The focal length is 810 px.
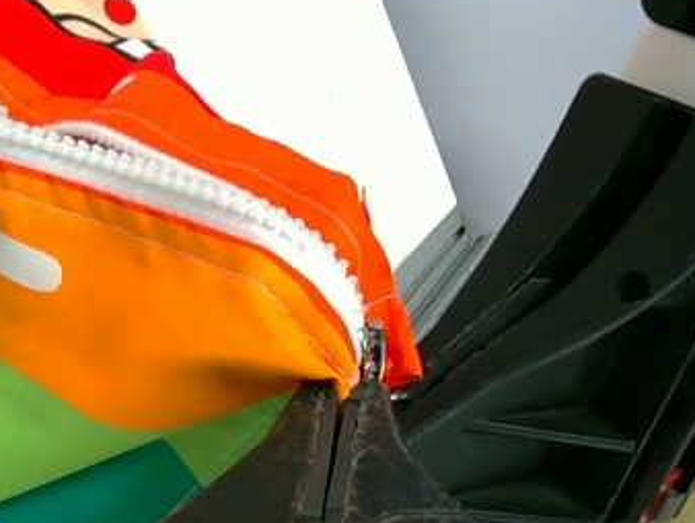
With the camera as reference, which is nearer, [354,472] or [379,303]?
[354,472]

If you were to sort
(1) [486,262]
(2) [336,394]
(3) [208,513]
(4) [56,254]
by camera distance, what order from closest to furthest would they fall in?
(3) [208,513] < (2) [336,394] < (4) [56,254] < (1) [486,262]

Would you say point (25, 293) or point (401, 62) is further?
point (401, 62)

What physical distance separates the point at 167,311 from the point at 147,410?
24 millimetres

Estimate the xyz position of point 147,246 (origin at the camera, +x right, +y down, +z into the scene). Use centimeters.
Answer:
(-3.8, -0.3, 15.4)

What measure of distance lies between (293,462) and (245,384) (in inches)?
2.17

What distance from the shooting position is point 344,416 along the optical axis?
0.394 feet

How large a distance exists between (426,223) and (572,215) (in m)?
0.475

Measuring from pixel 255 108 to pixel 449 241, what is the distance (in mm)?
288

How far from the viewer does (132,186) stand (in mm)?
152

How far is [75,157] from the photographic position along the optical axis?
156mm

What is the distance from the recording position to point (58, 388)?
0.566 feet

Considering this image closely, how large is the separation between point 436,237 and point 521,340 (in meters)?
0.516

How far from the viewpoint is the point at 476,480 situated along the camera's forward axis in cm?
18.0

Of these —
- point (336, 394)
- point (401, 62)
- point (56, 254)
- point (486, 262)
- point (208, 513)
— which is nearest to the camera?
point (208, 513)

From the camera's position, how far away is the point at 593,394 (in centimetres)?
18.9

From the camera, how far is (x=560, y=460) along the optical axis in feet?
0.639

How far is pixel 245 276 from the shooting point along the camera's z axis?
14.6 centimetres

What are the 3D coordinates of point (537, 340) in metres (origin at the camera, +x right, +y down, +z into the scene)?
(0.041, 0.017, 0.172)

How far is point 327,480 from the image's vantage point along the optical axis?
0.094 m

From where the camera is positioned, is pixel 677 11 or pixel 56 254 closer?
pixel 56 254

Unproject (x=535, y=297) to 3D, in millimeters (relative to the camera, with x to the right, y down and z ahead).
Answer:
(44, 8, 186)
